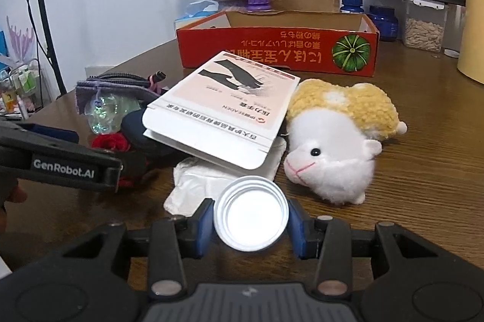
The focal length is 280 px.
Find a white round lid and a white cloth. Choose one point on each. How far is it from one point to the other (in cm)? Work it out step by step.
White round lid: pixel (250, 211), depth ≈ 13.4 cm
White cloth: pixel (198, 179), depth ≈ 20.8 cm
Offset in the image plane ≈ 4.0 cm
Depth offset = 20.8 - 13.4 = 7.4 cm
Total distance = sqrt(offset in the image plane^2 + depth offset^2) = sqrt(4.0^2 + 7.4^2) = 8.4 cm
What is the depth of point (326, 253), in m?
0.072
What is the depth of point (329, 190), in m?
0.173
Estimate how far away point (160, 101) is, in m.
0.206
